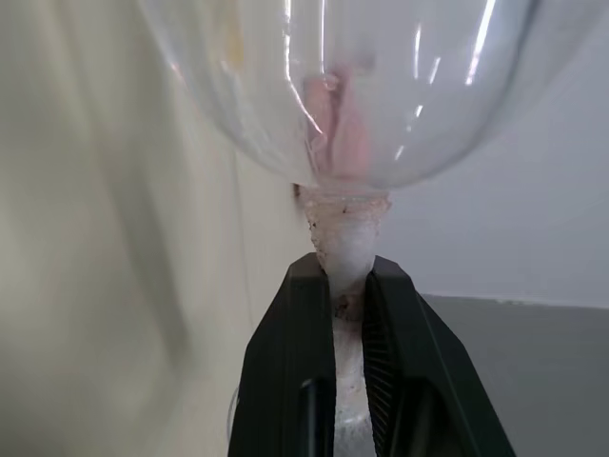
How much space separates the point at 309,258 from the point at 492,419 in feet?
0.150

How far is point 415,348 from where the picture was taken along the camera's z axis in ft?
0.210

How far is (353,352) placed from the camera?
0.284ft

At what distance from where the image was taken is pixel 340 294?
81 mm

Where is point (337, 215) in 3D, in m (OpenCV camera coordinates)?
(0.008, -0.002, 0.075)

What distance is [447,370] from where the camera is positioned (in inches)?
2.46

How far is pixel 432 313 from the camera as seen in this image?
73 millimetres

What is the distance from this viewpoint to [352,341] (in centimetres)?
8.6

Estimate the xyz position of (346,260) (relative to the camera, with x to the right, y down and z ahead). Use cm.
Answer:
(1.0, 0.7, 7.8)

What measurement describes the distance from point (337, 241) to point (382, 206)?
0.011 meters

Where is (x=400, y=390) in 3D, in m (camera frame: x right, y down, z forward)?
(0.017, 0.027, 0.062)

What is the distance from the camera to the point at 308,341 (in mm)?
65

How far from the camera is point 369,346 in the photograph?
7.7 centimetres

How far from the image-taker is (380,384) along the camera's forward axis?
6.9 centimetres
